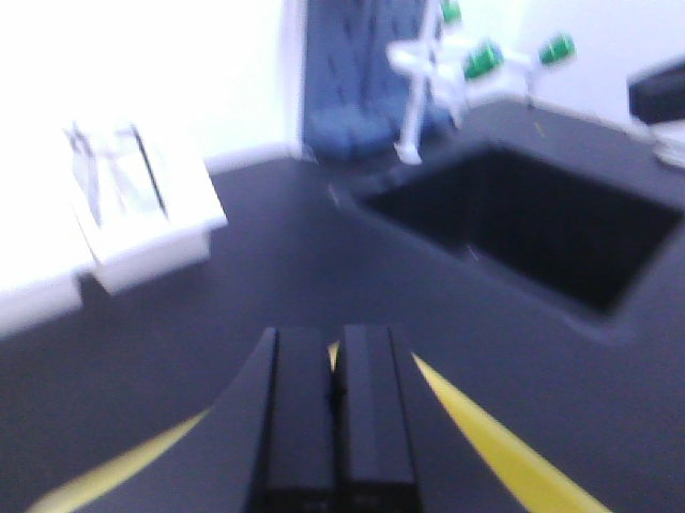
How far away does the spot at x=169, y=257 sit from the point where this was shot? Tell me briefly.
626 mm.
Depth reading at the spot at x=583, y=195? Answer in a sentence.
I'd estimate 1064 mm.
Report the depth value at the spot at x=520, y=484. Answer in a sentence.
The camera is 410 mm from the spot at x=520, y=484.
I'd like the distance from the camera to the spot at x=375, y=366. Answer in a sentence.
It's 99 mm away.
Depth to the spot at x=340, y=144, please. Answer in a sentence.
The camera is 949 mm from the spot at x=340, y=144.
